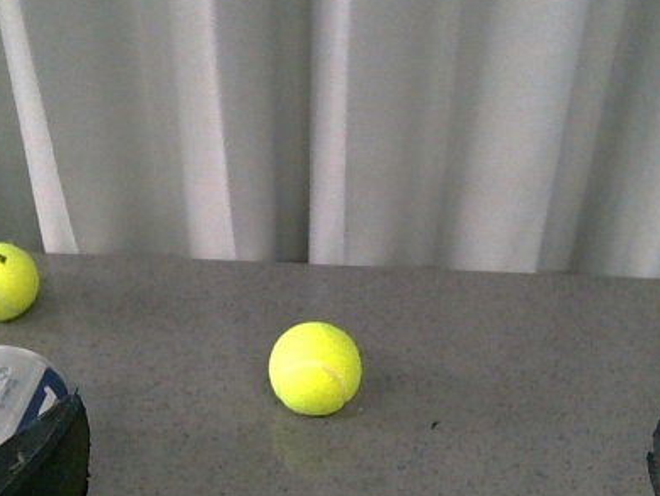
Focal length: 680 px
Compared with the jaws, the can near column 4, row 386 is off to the left.
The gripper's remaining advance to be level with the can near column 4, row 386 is 227 mm.
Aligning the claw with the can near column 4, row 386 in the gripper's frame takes 183 mm to the left and 186 mm down.
